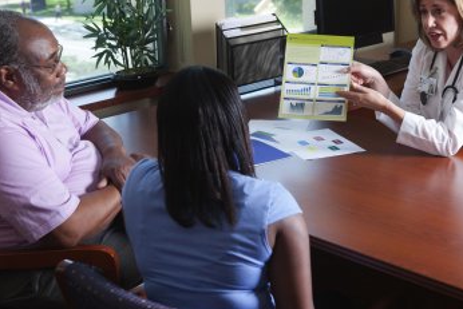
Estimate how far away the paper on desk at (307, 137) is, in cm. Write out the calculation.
Edges: (251, 119), (346, 155)
Real span ~ 31.5 cm
Span in pixels = sqrt((346 - 251)**2 + (155 - 119)**2) = 102 px
Focal length ~ 780 px
Depth = focal length * real span / span in pixels = 780 * 31.5 / 102 = 240.9 cm
